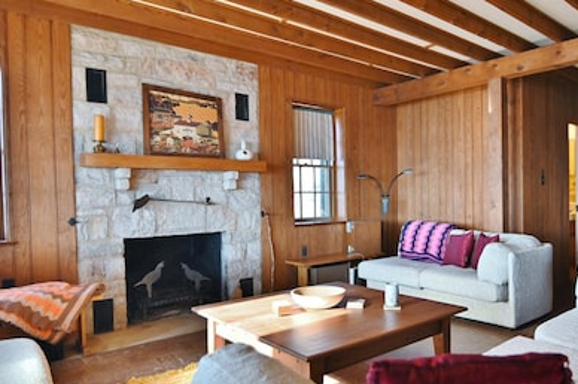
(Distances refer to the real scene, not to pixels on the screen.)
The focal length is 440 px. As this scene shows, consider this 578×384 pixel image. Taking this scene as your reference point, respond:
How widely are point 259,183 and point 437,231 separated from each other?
1950mm

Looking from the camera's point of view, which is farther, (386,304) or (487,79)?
(487,79)

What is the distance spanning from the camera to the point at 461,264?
13.3 ft

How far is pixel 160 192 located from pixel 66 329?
143cm

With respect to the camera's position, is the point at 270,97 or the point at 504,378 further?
the point at 270,97

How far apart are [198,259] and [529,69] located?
3.73 meters

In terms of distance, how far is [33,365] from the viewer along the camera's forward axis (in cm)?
202

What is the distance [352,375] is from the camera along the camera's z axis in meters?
2.68

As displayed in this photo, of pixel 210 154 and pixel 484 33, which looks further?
pixel 210 154

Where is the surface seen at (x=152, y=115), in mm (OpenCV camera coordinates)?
(-1154, -663, 4118)

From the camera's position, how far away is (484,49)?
4.26 m

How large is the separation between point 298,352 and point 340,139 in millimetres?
3645

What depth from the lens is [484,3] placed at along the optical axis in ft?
10.7

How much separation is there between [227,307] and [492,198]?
3.04 metres

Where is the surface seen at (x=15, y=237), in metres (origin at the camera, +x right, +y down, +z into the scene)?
(-1.96, 0.34, 3.56)

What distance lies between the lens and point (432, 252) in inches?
176

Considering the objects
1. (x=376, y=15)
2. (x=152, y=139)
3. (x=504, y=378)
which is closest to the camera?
(x=504, y=378)

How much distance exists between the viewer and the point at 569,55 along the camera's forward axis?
366 centimetres

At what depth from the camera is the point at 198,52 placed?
436cm

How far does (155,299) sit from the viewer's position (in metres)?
4.28

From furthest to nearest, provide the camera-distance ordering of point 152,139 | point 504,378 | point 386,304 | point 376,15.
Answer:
point 152,139 > point 376,15 > point 386,304 > point 504,378

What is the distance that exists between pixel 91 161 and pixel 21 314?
1247 millimetres

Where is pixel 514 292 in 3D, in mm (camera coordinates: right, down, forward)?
(1819, 809, 3298)
